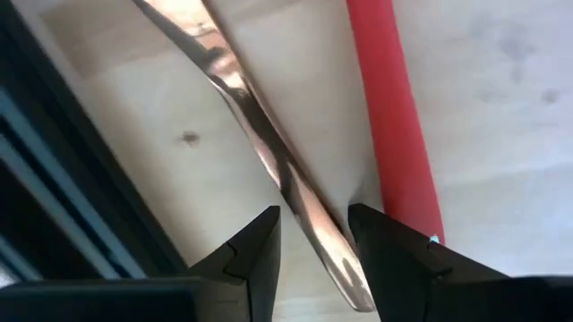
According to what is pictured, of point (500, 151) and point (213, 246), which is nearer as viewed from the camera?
point (500, 151)

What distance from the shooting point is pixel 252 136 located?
0.308ft

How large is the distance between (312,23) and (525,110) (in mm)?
57

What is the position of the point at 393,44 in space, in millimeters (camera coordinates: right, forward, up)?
(26, 70, 29)

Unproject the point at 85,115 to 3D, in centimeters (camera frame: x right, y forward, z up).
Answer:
(-7.2, 10.2, 1.7)

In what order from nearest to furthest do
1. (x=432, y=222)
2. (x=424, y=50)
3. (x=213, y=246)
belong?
1. (x=424, y=50)
2. (x=432, y=222)
3. (x=213, y=246)

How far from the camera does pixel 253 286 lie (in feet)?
0.203

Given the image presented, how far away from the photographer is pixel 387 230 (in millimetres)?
81

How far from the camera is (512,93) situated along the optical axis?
0.069 m

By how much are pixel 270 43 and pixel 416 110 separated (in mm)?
43

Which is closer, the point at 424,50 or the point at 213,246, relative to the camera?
the point at 424,50

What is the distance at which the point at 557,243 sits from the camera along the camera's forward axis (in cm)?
8.5

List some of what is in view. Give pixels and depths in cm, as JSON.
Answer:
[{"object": "copper-toned utensil handle", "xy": [260, 134], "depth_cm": 9.3}]

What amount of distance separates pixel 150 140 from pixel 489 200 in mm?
110

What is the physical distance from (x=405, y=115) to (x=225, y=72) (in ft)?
0.173

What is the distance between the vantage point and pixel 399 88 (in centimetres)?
7.5

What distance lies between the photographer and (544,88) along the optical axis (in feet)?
0.219

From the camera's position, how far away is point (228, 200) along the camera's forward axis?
107 mm
